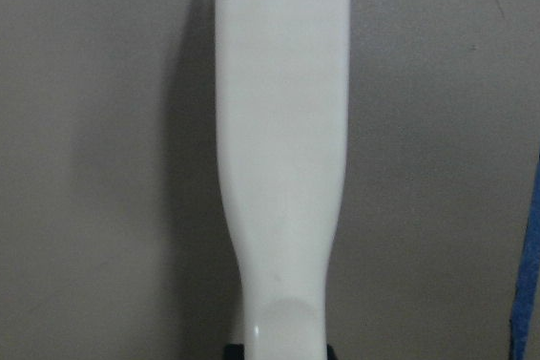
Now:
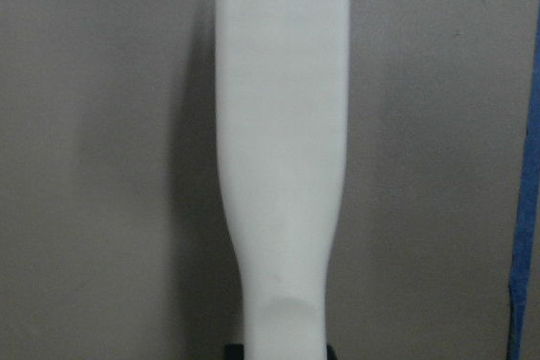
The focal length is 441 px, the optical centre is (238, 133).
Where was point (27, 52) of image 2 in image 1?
[8, 39]
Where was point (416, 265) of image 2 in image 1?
[414, 293]
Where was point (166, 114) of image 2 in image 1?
[155, 114]
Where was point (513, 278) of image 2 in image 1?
[515, 312]
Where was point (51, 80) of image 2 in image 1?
[32, 70]
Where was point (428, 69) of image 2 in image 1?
[440, 83]
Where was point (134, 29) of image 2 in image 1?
[126, 20]
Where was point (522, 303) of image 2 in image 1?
[523, 338]
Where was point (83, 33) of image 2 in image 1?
[70, 22]
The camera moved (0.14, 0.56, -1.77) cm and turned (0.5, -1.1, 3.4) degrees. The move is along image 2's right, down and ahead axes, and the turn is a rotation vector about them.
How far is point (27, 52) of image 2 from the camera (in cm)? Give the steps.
In image 1: (8, 39)
Lens distortion: small
With the camera's turn undone = (8, 39) rotated by (-0.5, 1.1, -3.4) degrees = (14, 57)
Parallax in x = 14 − 27 = -13 px
Pixels from centre = 14 − 238 = -224 px
Depth = (focal length × move right − pixels from centre × move ahead) ÷ parallax = (441 × 0.14 − (-224) × (-1.77)) ÷ (-13) = (61.74 − 396.48) ÷ (-13) = -334.74 ÷ (-13) = 25.7 cm
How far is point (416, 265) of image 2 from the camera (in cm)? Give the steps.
In image 1: (414, 293)
Lens distortion: small
With the camera's turn undone = (414, 293) rotated by (-0.5, 1.1, -3.4) degrees = (434, 288)
Parallax in y = 288 − 265 = 23 px
Pixels from centre = 288 − 133 = 155 px
Depth = (focal length × move down − pixels from centre × move ahead) ÷ parallax = (441 × 0.56 − 155 × (-1.77)) ÷ 23 = (246.96 − (-274.35)) ÷ 23 = 521.31 ÷ 23 = 22.7 cm
